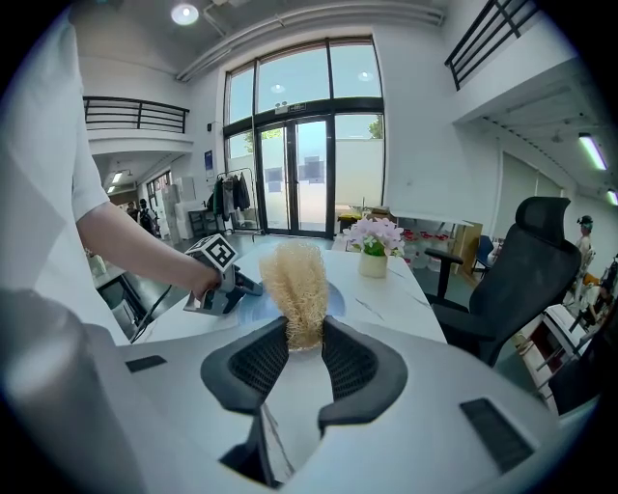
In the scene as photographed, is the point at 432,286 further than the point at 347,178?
No

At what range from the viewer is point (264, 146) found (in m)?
2.661

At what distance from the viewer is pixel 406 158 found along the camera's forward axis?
181.5 centimetres

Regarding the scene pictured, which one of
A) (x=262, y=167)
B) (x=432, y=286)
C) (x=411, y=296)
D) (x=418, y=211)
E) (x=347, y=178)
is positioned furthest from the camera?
(x=262, y=167)

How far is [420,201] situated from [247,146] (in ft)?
11.688

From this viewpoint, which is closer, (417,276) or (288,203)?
(417,276)

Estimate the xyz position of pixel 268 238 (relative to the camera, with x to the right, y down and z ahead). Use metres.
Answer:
(-0.816, -0.115, 3.033)

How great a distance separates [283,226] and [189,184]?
284.6 cm

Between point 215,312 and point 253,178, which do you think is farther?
point 253,178

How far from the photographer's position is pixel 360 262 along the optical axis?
0.481 meters

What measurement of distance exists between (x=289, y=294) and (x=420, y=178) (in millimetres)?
2718

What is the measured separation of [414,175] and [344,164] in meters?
1.210

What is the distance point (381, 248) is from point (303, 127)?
2959 millimetres

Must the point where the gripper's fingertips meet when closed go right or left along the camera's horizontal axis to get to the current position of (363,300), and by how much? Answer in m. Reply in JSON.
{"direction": "right", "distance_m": 0.158}

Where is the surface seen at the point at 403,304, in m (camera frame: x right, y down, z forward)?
(0.257, 0.162, 0.334)

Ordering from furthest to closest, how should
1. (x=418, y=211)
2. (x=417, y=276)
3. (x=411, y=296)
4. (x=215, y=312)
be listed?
(x=418, y=211) → (x=417, y=276) → (x=411, y=296) → (x=215, y=312)

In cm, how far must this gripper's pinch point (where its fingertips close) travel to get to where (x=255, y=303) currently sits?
27.3

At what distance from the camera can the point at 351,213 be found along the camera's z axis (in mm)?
2499

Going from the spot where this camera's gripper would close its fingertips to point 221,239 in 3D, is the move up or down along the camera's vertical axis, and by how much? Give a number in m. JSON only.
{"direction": "up", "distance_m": 0.063}

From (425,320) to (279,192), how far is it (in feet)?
10.046

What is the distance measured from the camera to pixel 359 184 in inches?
96.37

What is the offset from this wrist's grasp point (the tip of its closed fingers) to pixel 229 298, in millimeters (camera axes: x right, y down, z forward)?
(-174, 73, 196)

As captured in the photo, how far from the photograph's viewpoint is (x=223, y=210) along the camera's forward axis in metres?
2.864

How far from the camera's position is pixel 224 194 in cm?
271.8

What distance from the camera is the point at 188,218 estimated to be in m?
3.135

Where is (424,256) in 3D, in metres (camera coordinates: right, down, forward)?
(1.621, 0.166, 1.698)

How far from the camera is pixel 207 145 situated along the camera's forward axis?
2649 millimetres
